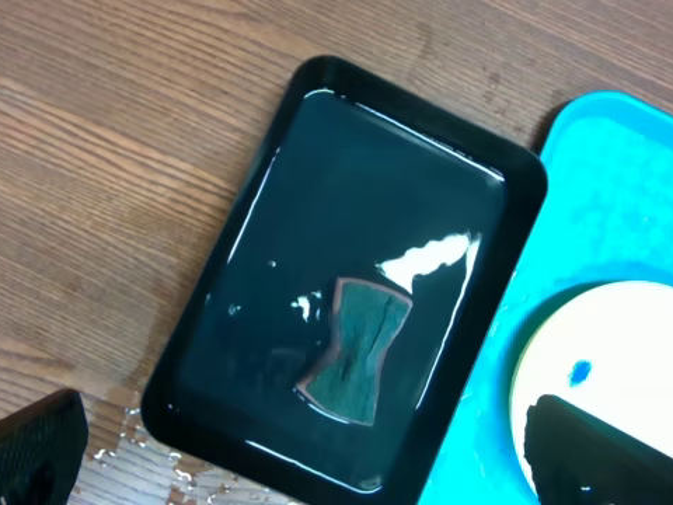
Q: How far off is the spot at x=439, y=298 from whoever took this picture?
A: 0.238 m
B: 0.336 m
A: B
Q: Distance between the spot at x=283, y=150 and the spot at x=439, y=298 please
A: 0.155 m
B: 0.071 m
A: A
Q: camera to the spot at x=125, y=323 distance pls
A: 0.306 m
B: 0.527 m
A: A
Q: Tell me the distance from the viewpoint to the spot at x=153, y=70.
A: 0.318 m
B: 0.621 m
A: A
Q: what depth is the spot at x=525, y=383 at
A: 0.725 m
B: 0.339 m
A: B
